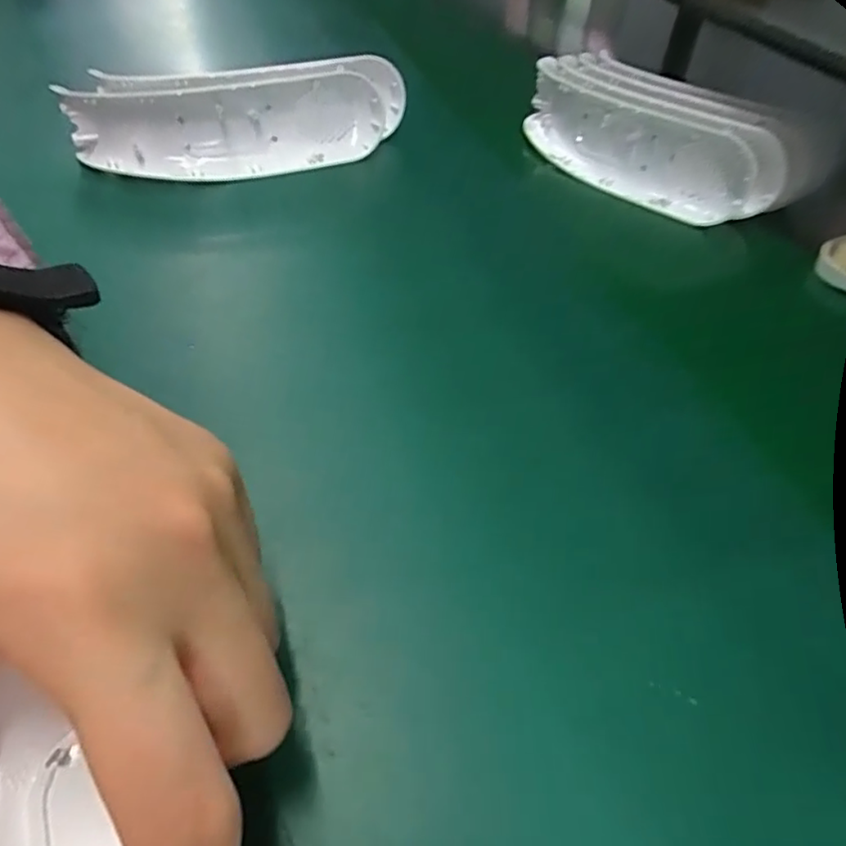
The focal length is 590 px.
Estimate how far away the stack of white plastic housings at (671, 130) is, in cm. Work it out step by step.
Endpoints: (532, 98), (784, 188)
Physical span ≈ 18.0 cm
Span in pixels = √((784 − 532)² + (188 − 98)²) = 268 px
Depth = focal length × physical span / span in pixels = 590 × 18.0 / 268 = 39.6 cm
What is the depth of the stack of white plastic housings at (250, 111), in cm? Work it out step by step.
Endpoints: (72, 131), (403, 113)
Physical span ≈ 21.1 cm
Span in pixels = √((403 − 72)² + (131 − 113)²) = 331 px
Depth = focal length × physical span / span in pixels = 590 × 21.1 / 331 = 37.6 cm
